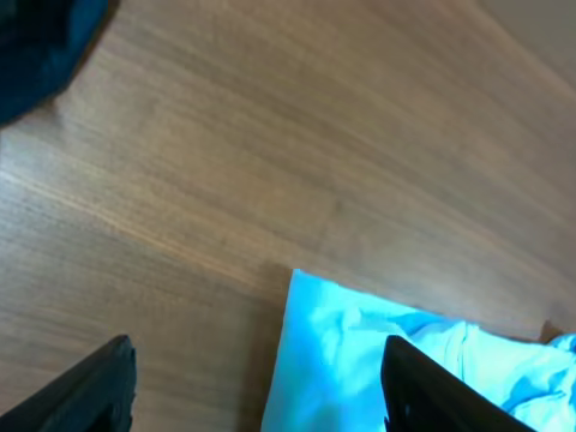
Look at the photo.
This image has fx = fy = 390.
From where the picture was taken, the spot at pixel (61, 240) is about 240 millimeters away.
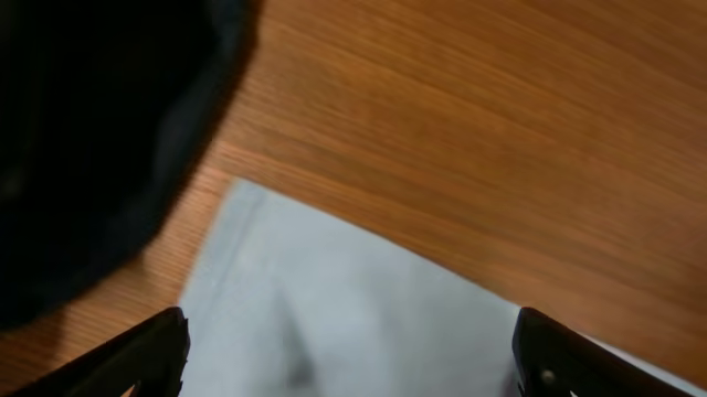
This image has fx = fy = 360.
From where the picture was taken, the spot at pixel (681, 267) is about 213 millimeters away.
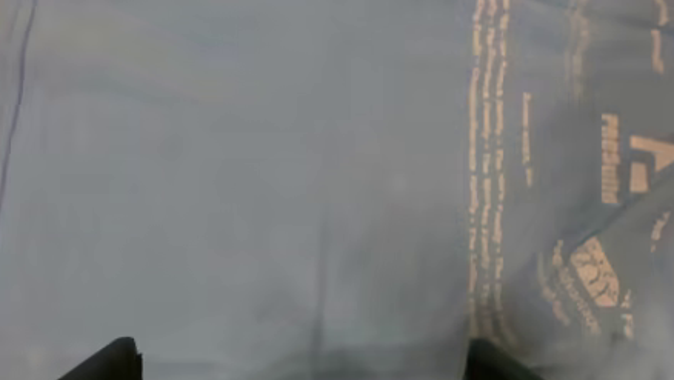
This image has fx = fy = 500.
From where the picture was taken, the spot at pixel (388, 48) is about 274 millimeters away.
